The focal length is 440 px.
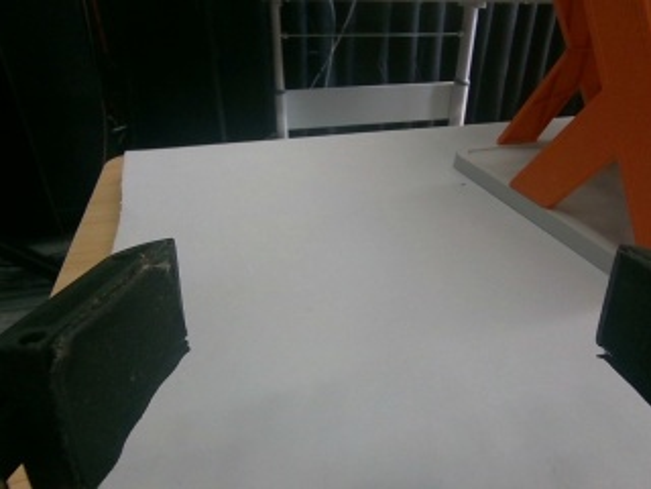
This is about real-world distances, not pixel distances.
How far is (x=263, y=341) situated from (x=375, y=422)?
0.201ft

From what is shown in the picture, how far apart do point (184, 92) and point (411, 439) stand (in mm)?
2008

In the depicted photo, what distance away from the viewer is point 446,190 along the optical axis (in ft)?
1.060

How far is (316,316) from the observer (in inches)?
8.02

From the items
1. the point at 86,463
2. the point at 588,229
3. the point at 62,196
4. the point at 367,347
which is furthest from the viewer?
the point at 62,196

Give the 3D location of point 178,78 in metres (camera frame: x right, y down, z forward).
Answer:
(-0.617, -0.697, 1.887)

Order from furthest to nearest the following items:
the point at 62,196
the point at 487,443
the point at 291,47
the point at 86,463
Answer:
the point at 291,47
the point at 62,196
the point at 487,443
the point at 86,463

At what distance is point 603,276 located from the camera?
0.735 ft

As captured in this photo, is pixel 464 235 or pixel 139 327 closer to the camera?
pixel 139 327

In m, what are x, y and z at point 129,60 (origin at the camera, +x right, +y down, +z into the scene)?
(-0.788, -0.742, 1.816)

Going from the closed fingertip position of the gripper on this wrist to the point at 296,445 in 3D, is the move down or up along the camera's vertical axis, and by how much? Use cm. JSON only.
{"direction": "down", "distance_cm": 5.9}

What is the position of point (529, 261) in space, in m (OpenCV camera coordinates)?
(0.114, 0.010, 0.239)

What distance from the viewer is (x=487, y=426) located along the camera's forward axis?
150 millimetres

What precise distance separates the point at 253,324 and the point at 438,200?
16.9cm

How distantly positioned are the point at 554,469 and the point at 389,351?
0.235 feet

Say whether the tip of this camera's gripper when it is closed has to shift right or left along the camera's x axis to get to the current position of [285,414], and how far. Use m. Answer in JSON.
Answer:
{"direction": "left", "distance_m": 0.030}

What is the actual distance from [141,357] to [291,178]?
277mm

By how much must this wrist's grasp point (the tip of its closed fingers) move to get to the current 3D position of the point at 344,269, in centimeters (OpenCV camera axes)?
(-0.5, 0.6, 12.3)

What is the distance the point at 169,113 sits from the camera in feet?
6.370

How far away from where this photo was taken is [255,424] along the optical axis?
0.155 metres

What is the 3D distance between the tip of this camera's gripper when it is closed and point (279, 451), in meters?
0.075

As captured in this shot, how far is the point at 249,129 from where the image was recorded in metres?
2.046

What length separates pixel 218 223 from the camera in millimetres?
287

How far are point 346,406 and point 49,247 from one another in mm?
2096

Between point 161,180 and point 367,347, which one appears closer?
point 367,347

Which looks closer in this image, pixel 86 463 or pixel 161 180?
pixel 86 463

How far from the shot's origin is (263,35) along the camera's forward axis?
1889 mm
